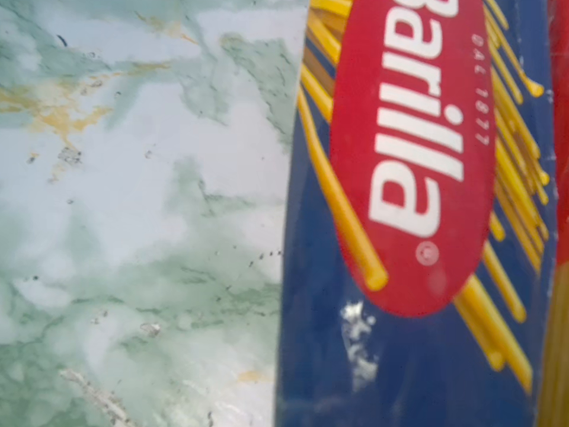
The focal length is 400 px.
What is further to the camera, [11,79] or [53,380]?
[11,79]

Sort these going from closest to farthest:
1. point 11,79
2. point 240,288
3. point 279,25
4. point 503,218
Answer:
point 503,218
point 240,288
point 279,25
point 11,79

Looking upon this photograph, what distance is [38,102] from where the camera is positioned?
19.9 cm

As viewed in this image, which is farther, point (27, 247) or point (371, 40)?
point (27, 247)

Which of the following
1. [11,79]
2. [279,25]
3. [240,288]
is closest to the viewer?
[240,288]

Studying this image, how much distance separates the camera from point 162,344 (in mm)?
158

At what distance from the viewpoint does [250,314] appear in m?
0.151

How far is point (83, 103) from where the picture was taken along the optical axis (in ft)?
0.635

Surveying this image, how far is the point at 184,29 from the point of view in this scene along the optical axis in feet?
0.621

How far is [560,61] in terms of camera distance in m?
0.111

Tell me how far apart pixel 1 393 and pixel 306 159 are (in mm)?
148

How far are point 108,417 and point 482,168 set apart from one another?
0.146 meters

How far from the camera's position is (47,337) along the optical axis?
6.76 inches

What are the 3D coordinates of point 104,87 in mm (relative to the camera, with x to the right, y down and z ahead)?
(-71, -50, 193)

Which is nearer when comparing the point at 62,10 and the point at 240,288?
the point at 240,288

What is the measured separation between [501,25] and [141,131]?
0.474 feet

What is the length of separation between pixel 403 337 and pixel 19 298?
0.161m

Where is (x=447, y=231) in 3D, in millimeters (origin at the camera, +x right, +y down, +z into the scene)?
(29, 3, 65)

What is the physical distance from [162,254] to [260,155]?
0.162 feet

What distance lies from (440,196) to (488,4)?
0.051m

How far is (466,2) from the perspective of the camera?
3.27 inches

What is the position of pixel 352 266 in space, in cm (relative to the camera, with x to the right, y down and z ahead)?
(1.2, 0.8, 6.6)

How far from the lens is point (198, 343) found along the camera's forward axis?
15.4 cm
